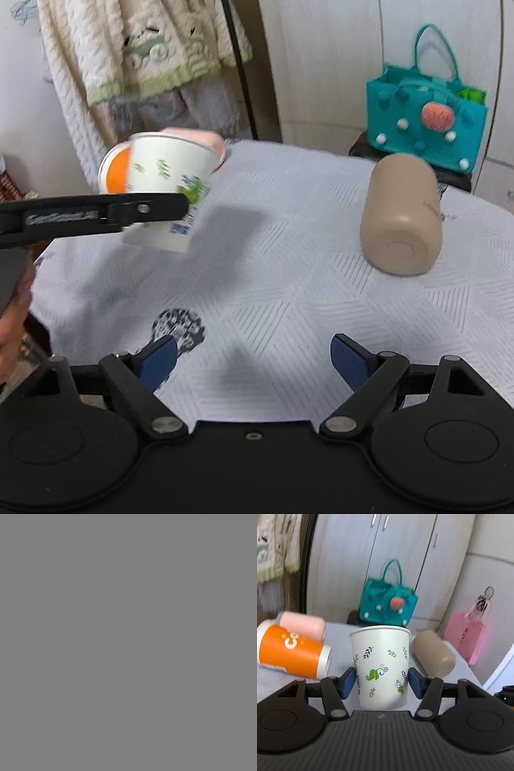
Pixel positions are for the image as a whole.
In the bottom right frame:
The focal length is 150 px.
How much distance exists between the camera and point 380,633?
5.16 inches

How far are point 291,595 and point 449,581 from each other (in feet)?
3.880

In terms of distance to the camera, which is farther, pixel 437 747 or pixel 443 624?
pixel 443 624

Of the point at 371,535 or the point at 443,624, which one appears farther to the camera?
the point at 443,624

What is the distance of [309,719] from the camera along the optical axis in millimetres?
52

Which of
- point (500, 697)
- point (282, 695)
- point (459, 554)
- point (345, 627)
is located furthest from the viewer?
point (459, 554)

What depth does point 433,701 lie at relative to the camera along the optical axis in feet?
0.237

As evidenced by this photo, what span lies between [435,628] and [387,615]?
23.83 inches

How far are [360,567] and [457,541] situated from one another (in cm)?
73.8

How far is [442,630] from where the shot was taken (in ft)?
3.823

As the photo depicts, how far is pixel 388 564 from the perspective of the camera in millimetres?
750

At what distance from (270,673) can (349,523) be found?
80.7 cm

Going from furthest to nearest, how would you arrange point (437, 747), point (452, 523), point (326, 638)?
point (452, 523) → point (326, 638) → point (437, 747)

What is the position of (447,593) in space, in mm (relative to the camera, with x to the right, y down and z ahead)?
(488, -374, 1039)

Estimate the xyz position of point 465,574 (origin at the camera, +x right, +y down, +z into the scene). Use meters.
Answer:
(0.621, -0.514, 0.937)

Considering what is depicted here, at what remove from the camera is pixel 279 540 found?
1.336 feet

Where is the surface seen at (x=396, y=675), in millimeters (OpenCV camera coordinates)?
(10, 30, 133)

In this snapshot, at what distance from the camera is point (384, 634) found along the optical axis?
0.131 metres

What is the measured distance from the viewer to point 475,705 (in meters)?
0.060

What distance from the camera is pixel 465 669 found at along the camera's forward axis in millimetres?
393

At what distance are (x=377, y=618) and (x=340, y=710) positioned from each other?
751 millimetres

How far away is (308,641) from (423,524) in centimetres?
93.9

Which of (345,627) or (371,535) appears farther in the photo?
(371,535)
